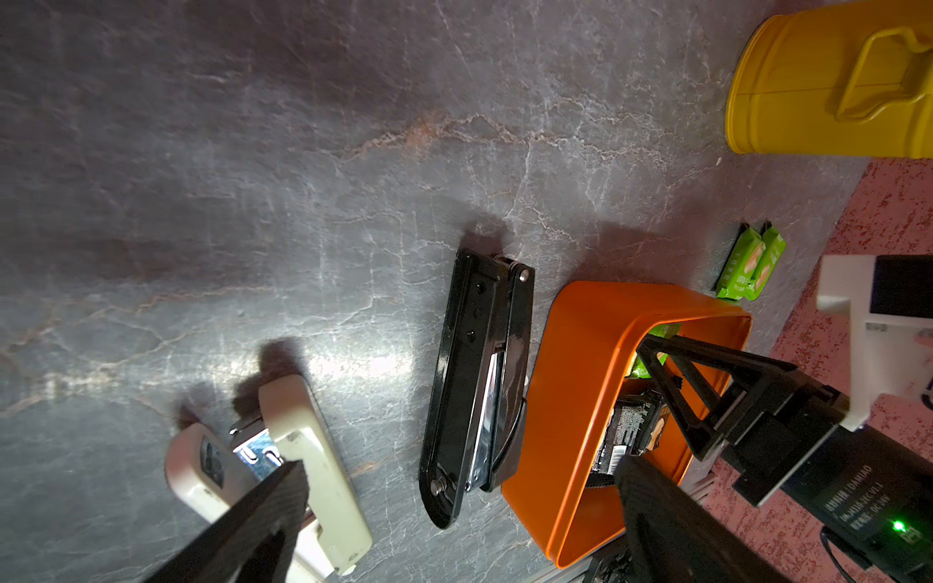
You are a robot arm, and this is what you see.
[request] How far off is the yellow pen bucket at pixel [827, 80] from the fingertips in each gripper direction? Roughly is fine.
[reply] From the current fingertip position, the yellow pen bucket is reached by moving 230 millimeters to the right, 105 millimeters up and 177 millimeters forward.
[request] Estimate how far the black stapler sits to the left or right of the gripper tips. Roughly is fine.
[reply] I need to move sideways to line up with the black stapler, and the move is 9 millimeters to the right.
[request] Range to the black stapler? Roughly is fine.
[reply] The camera is separated from the black stapler by 171 millimeters.
